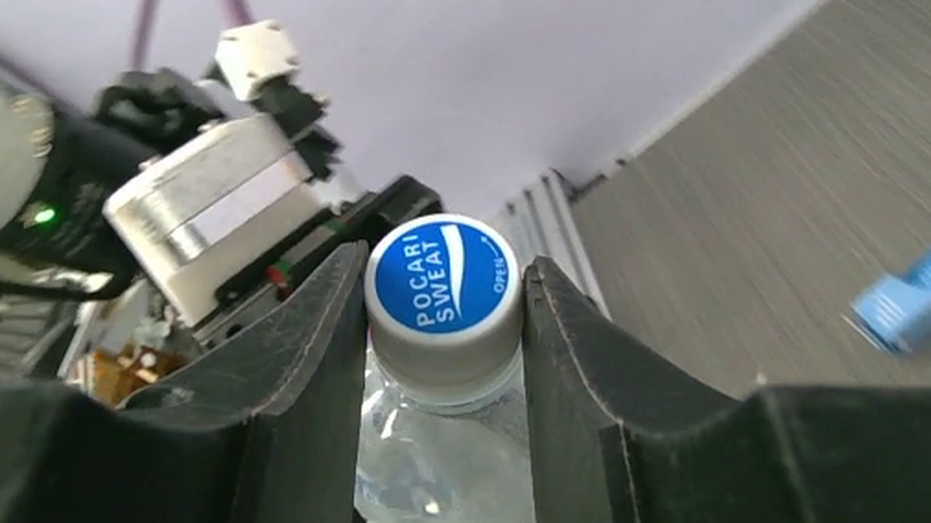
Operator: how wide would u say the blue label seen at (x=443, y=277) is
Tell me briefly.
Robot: Just about 24 mm.
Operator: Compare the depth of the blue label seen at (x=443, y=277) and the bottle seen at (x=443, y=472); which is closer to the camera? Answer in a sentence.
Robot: The blue label is closest.
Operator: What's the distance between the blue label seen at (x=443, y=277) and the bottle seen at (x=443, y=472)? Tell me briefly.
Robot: Roughly 49 mm in a straight line.
